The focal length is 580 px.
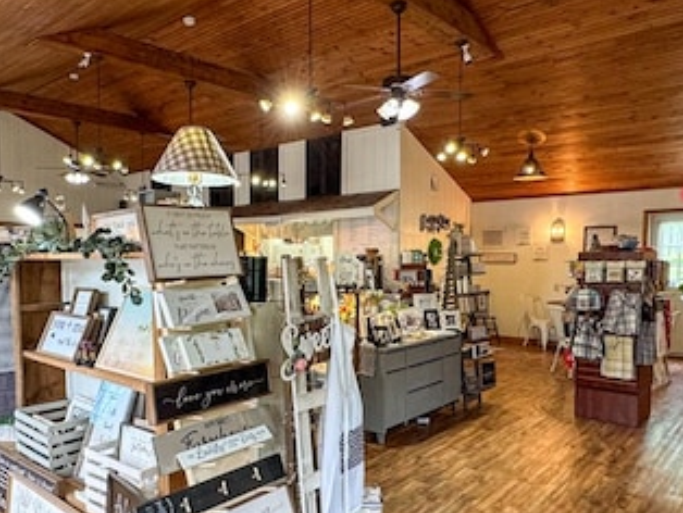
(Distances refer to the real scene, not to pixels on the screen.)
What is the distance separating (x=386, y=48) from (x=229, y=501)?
5522mm

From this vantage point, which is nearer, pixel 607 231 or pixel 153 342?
pixel 153 342

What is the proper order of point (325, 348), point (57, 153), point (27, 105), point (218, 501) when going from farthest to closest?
point (57, 153), point (27, 105), point (325, 348), point (218, 501)

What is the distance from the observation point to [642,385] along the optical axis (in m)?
5.65

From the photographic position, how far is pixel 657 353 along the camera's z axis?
6.05 m

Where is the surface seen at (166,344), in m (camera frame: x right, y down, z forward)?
(-0.68, 0.34, 2.16)

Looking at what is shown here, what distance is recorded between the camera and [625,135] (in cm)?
766

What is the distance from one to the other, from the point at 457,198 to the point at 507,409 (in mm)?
4841

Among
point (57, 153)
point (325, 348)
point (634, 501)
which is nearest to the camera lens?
point (325, 348)

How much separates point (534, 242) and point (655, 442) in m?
5.50

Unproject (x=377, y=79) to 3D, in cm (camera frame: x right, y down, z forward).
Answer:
(37, -211, 731)

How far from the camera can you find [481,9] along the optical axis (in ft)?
18.8

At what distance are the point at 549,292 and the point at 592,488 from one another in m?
6.46

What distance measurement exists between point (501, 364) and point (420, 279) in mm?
2205

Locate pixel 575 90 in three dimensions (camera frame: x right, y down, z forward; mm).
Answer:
(2432, -1749, 6767)

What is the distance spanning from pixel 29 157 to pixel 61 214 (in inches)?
411

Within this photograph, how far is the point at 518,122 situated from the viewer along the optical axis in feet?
25.1

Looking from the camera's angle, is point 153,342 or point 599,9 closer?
point 153,342

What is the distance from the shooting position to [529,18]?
574 cm

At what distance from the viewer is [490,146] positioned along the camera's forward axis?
8439 mm

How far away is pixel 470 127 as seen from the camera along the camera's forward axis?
26.2ft

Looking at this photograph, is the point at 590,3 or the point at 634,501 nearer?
the point at 634,501

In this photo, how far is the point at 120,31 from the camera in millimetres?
5928
